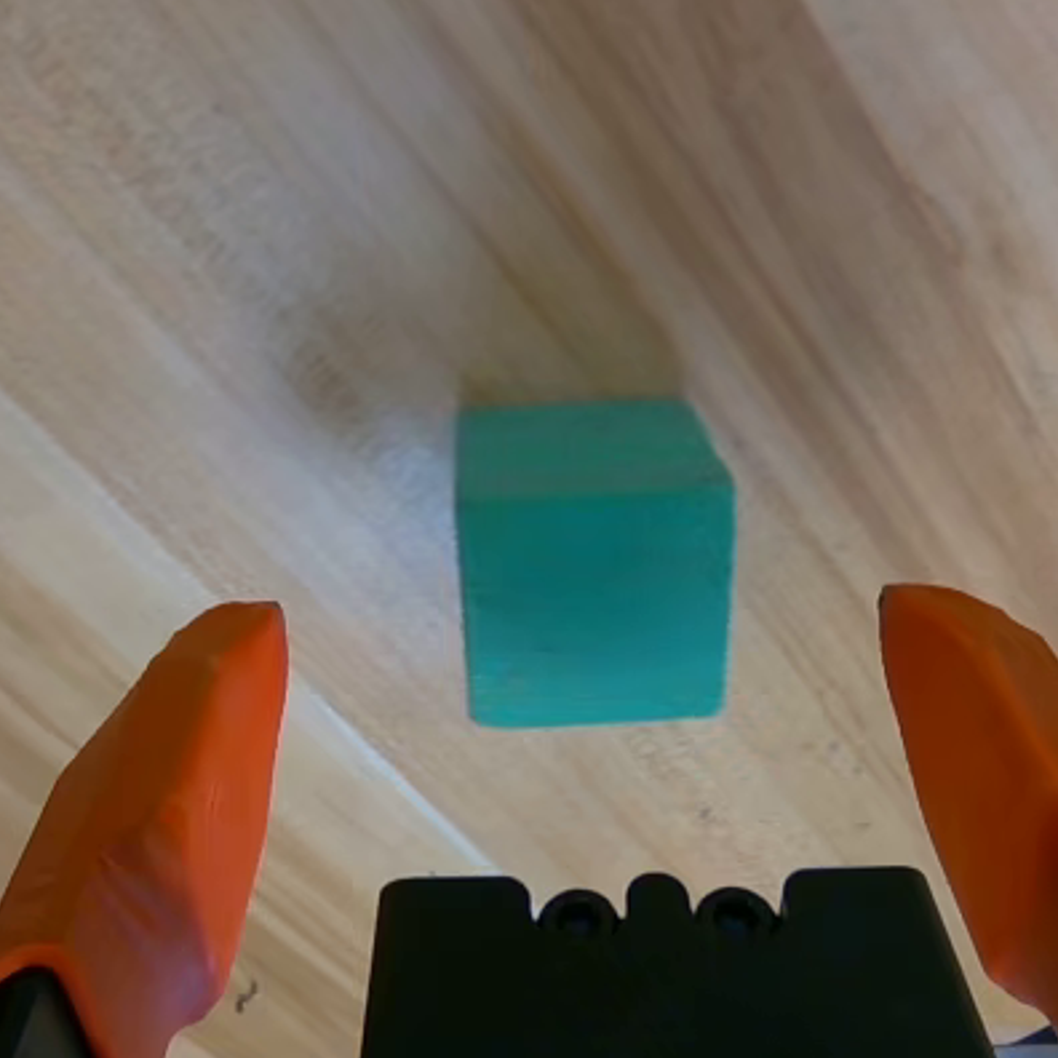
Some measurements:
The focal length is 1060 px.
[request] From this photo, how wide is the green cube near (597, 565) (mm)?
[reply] Approximately 39 millimeters.
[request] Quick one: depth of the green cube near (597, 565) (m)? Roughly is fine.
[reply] Approximately 0.15 meters.
